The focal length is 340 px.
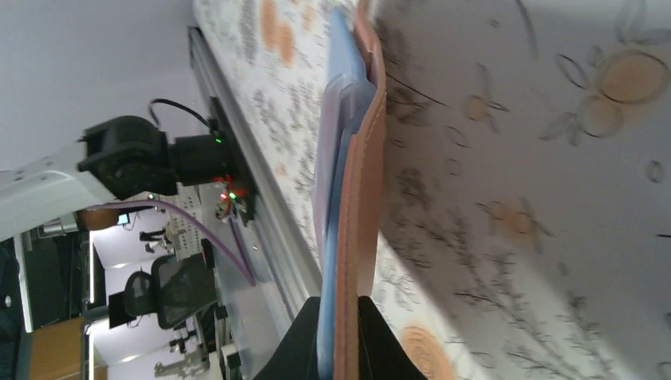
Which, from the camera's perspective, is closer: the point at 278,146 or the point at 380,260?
the point at 380,260

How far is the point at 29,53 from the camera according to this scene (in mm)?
526

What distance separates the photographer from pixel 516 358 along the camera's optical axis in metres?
0.115

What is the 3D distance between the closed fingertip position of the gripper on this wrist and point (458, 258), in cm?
5.9

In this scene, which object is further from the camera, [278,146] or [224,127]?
[224,127]

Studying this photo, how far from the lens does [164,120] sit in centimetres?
69.9

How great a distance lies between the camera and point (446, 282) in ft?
0.458

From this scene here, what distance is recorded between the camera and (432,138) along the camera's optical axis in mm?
133

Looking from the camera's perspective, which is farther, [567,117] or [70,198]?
[70,198]

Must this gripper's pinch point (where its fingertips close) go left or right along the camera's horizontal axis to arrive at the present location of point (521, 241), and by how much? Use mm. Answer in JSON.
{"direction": "right", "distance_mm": 56}

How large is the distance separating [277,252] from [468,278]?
0.794 feet

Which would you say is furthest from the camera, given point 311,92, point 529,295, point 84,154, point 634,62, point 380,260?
point 84,154

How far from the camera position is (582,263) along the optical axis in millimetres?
92

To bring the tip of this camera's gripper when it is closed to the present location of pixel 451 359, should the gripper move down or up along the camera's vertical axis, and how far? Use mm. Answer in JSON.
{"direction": "down", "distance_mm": 37}

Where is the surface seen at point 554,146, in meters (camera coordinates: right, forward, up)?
(0.060, 0.093, 0.013)

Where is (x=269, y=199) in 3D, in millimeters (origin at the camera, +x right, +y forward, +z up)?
(-66, 333, -7)

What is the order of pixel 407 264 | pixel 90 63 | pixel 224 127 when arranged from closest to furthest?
pixel 407 264 < pixel 224 127 < pixel 90 63

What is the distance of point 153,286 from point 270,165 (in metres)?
2.201

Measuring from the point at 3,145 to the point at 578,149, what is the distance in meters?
0.829

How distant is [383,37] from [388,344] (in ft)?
0.424

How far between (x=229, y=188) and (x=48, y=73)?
400mm

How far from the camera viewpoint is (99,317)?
3135 mm

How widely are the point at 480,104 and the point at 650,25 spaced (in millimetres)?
45

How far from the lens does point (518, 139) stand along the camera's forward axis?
102mm

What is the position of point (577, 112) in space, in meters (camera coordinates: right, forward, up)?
(0.062, 0.087, 0.021)

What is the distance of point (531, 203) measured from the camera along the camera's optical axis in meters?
0.102

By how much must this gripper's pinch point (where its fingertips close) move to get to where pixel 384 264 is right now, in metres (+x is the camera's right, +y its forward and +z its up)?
(0.023, 0.084, -0.003)
